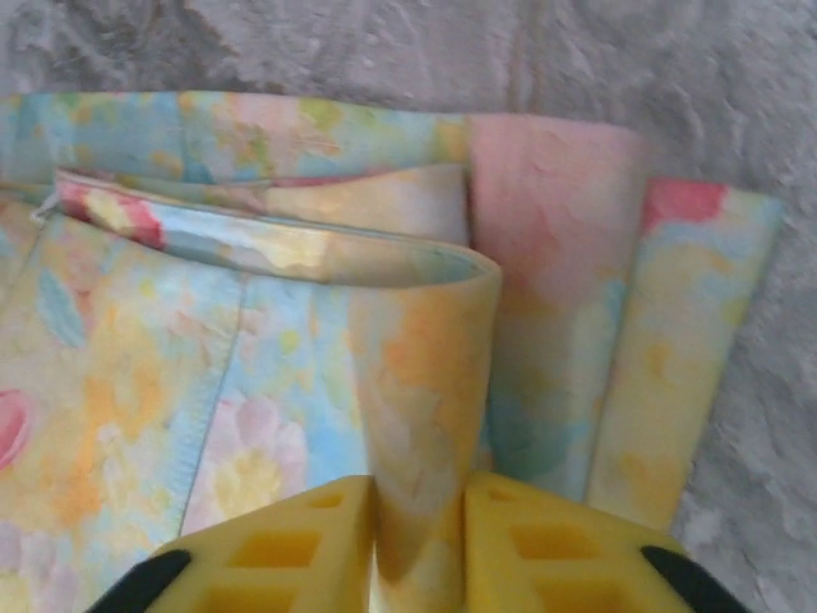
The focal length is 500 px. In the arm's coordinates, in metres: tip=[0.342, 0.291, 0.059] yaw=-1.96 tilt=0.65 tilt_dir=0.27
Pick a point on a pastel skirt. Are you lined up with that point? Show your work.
Pastel skirt: at (255, 370)
Going straight down, the gripper lands at: (415, 495)
Error right in the image: about -0.055 m
Error up in the image: about 0.022 m
Image right, in the arm's axes = (cos(yaw), sin(yaw)) = (cos(-1.96), sin(-1.96)) = (-0.379, -0.925)
Image up, in the arm's axes = (-sin(yaw), cos(yaw)) = (0.925, -0.379)
Move = error right * image right + error up * image up = -0.055 * (-0.379, -0.925) + 0.022 * (0.925, -0.379) = (0.041, 0.043) m
Target = tip + move = (0.342, 0.291) + (0.041, 0.043) = (0.383, 0.334) m
Distance to move = sqrt(0.041^2 + 0.043^2) = 0.059 m
Lined up (within 0.02 m)? 0.059 >= 0.02, so no
